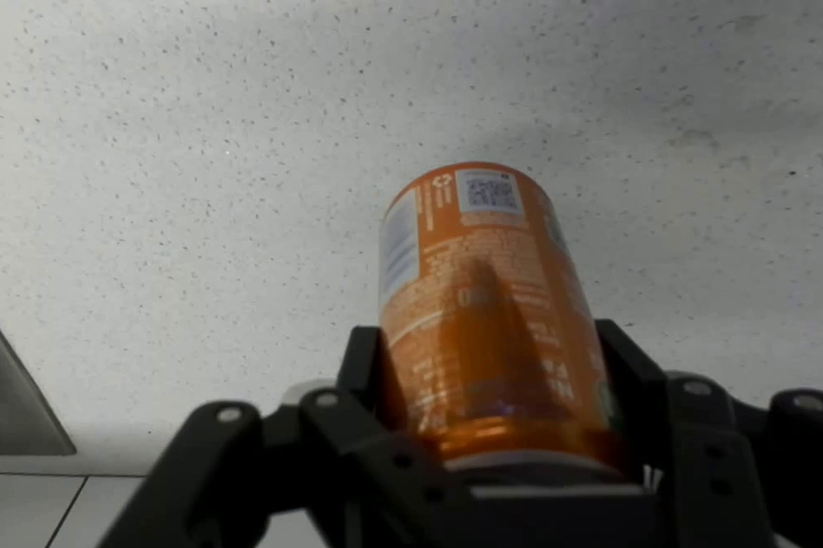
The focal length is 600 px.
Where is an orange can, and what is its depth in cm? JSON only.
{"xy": [498, 392], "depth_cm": 12.3}
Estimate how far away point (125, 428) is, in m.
0.577
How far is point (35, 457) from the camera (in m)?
0.627
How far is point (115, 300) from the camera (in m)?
0.472
